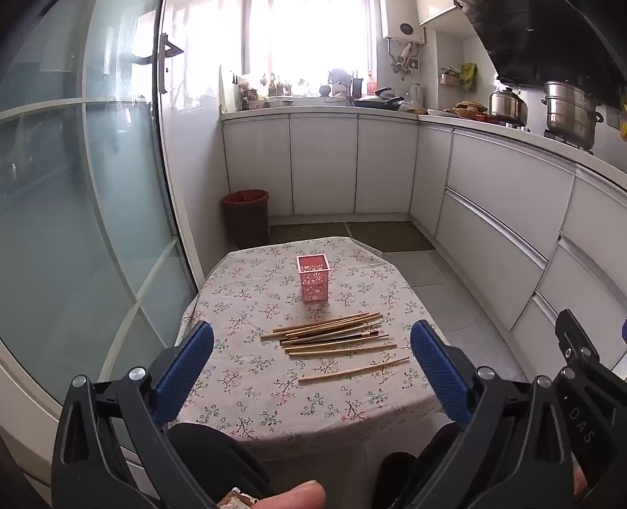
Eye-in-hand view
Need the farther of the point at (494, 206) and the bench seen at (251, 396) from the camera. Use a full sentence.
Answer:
Out of the point at (494, 206) and the bench seen at (251, 396), the one further from the camera is the point at (494, 206).
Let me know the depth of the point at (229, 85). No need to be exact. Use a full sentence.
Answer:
Seen from the camera, the point at (229, 85) lies at a depth of 120 cm.
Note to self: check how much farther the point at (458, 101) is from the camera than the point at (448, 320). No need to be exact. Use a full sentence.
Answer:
The distance from the camera to the point at (458, 101) minus the distance to the point at (448, 320) comes out to 44 cm.
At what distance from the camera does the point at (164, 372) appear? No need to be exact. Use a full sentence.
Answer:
The point at (164, 372) lies at roughly 7 cm from the camera.
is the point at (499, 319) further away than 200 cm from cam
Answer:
No.
